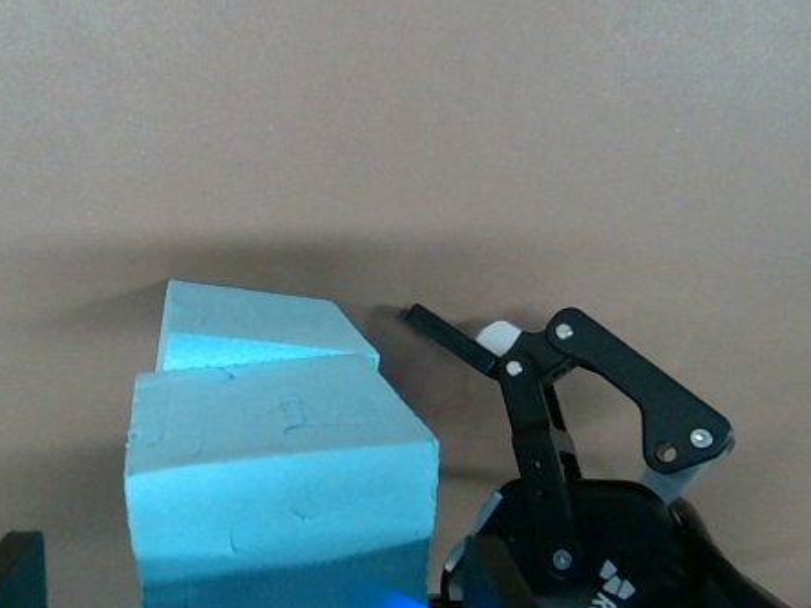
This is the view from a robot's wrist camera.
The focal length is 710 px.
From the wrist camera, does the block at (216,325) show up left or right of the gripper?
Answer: left
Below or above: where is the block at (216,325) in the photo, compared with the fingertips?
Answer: above
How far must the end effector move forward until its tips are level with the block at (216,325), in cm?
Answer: 4.0 cm
